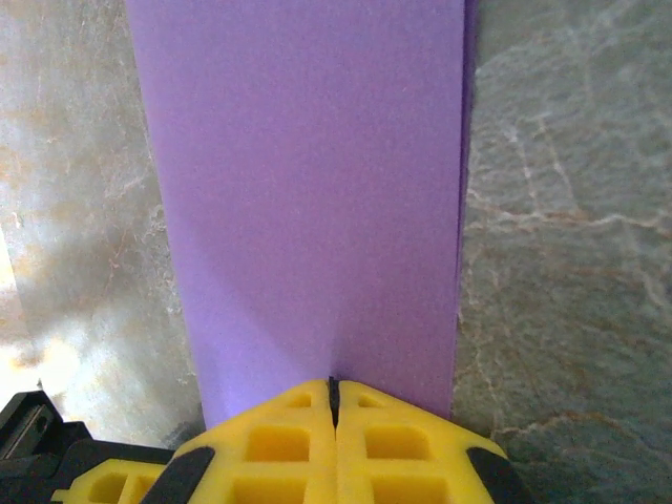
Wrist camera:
distance from the spot at (47, 438) to the spot at (159, 422)?
a: 99mm
b: 49mm
Answer: b
Is the spot at (479, 400) less than 50mm out from the lens?
a: Yes
b: No
Answer: b
How much distance separates the camera from the spot at (393, 205)?
a: 320mm
b: 72mm
c: 118mm
d: 195mm
Answer: b
From this vantage point, how far off is the spot at (47, 438)?
a: 166mm
b: 81mm
Answer: a
Is the spot at (92, 122) at a shallower depth than the spot at (550, 375)?
a: No
b: Yes
Answer: a
